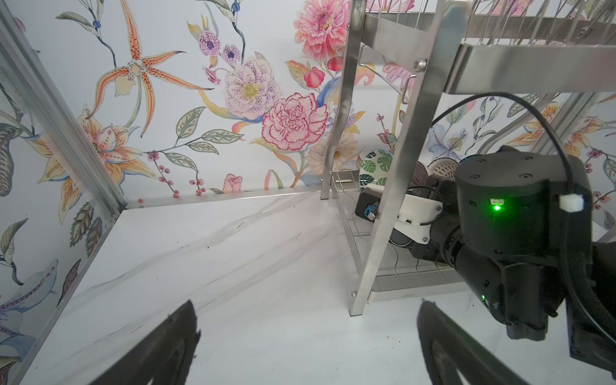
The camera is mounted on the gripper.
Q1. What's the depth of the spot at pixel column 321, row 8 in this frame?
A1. Approximately 40.8 centimeters

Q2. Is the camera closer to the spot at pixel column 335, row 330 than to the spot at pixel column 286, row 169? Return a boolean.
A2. True

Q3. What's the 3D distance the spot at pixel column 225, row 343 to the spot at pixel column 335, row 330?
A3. Approximately 16.6 centimeters

